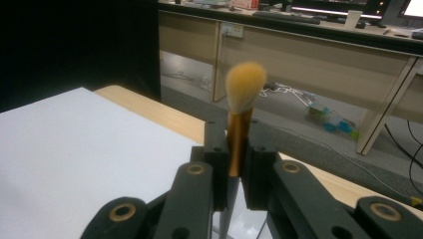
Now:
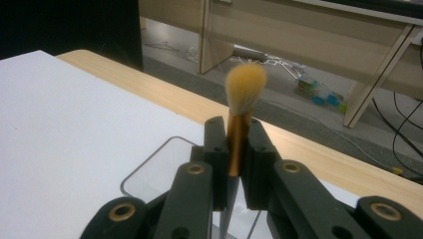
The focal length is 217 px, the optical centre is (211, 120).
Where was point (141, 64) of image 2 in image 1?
[158, 93]
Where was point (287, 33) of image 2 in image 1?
[296, 64]
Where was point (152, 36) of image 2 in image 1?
[168, 66]
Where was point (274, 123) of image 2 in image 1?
[286, 150]
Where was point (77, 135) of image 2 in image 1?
[116, 160]
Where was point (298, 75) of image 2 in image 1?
[309, 102]
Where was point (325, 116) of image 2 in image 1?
[337, 142]
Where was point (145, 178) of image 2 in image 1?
hidden
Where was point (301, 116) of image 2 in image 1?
[313, 142]
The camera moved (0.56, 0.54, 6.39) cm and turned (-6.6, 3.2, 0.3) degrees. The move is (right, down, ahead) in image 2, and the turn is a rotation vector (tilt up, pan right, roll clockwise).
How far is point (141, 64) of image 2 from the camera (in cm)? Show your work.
In image 1: (158, 93)
Lens distortion: small
Corrected for the turn = (158, 93) rotated by (6.6, -3.2, -0.3) degrees = (143, 67)
Shift in y = 67 - 64 = 3 px, too small to triangulate
Estimated depth ≈ 143.5 cm
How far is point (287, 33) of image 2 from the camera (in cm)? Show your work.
In image 1: (296, 64)
Lens distortion: small
Corrected for the turn = (296, 64) rotated by (6.6, -3.2, -0.3) degrees = (285, 37)
Shift in y = 37 - 33 = 4 px, too small to triangulate
Estimated depth ≈ 138.0 cm
